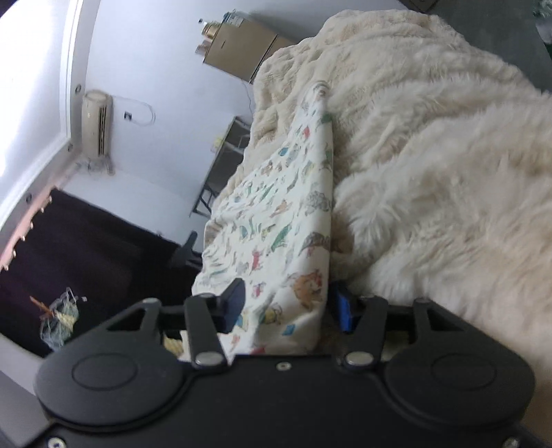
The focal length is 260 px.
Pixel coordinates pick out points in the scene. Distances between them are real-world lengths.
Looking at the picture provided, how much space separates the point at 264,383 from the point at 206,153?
261.7cm

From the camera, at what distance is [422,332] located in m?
0.066

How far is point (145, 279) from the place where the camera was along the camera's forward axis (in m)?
2.112

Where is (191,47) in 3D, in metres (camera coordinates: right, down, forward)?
(-0.765, -1.449, 1.609)

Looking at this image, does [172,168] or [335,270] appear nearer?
[335,270]

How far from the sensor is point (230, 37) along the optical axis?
4.007 feet

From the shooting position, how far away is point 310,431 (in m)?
0.040

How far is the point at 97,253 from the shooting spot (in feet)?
6.505

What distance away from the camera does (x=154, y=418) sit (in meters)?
0.039

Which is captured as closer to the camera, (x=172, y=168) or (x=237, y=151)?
(x=237, y=151)

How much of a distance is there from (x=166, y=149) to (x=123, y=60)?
1091 millimetres

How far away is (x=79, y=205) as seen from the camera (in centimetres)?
215.4

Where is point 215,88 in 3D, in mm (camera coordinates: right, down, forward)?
(-599, -1172, 1901)

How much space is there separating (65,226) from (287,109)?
272.6 cm

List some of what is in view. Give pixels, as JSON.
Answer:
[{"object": "fluffy blanket", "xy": [449, 155]}]

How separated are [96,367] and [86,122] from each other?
3100 millimetres

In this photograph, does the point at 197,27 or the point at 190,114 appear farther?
the point at 190,114

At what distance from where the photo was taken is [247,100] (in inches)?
77.56
